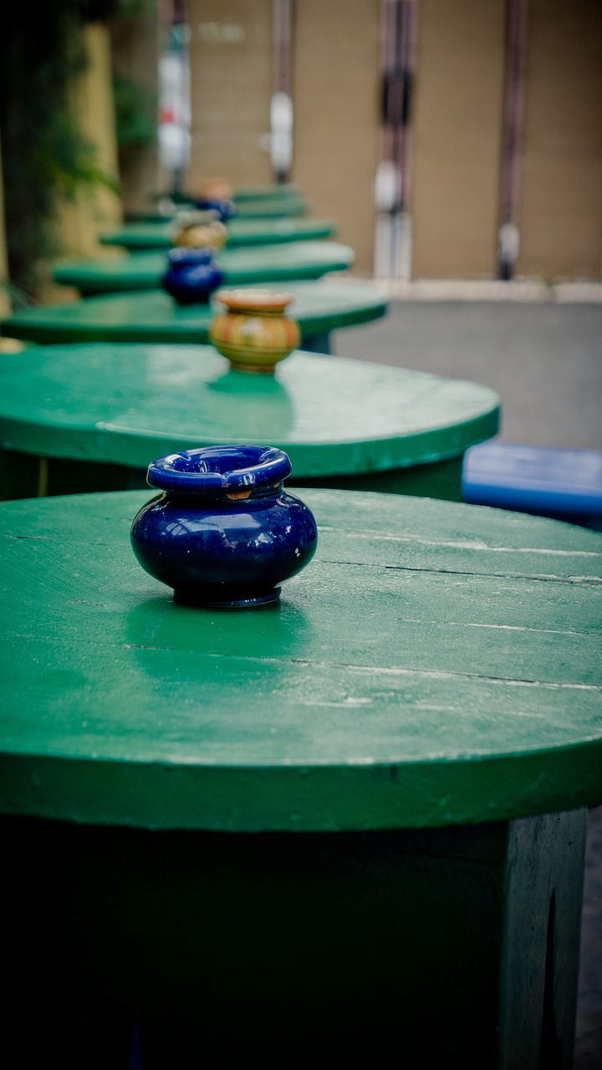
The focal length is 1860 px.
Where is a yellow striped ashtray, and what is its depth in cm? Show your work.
Position in the image: (254, 328)
Opposite edges: (216, 298), (290, 352)
Apparent size = sqrt((290 - 216)^2 + (352 - 298)^2) = 92 px
Actual size: about 10.5 cm
Depth = focal length * actual size / apparent size = 1860 * 10.5 / 92 = 212.3 cm
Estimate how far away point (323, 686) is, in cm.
145.4
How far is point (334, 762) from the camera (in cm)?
138.8
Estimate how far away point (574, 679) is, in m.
1.47
